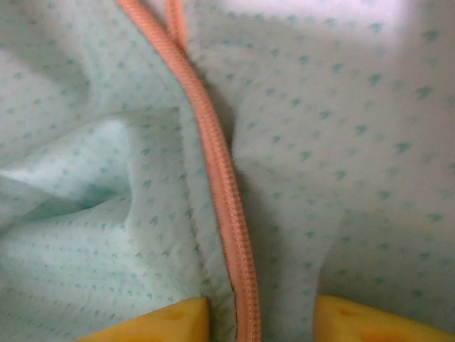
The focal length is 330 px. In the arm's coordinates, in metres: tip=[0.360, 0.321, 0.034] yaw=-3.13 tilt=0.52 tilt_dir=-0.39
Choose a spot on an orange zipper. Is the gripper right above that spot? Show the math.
Orange zipper: at (232, 224)
Going straight down, the gripper lands at: (261, 311)
Gap right in the image ≈ -0.009 m
Gap up in the image ≈ 0.024 m
Image right, in the arm's axes = (cos(yaw), sin(yaw)) = (cos(-3.13), sin(-3.13)) = (-1.000, -0.012)
Image up, in the arm's axes = (-sin(yaw), cos(yaw)) = (0.012, -1.000)
Move = gap right × image right + gap up × image up = -0.009 × (-1.000, -0.012) + 0.024 × (0.012, -1.000) = (0.009, -0.024) m
Target = tip + move = (0.360, 0.321) + (0.009, -0.024) = (0.369, 0.297) m
Length of the move = √(0.009² + (-0.024)²) = 0.026 m
Lined up (within 0.02 m)? 0.026 ≥ 0.02, so no
